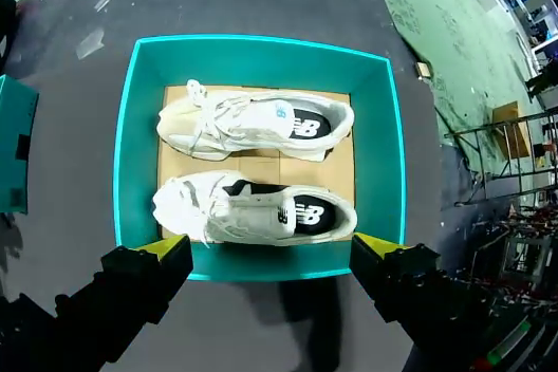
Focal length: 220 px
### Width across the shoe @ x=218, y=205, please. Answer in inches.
Something like 3.2 inches.

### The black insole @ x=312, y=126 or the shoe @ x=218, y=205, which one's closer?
Going with the shoe.

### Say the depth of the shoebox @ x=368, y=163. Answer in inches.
Around 13.9 inches.

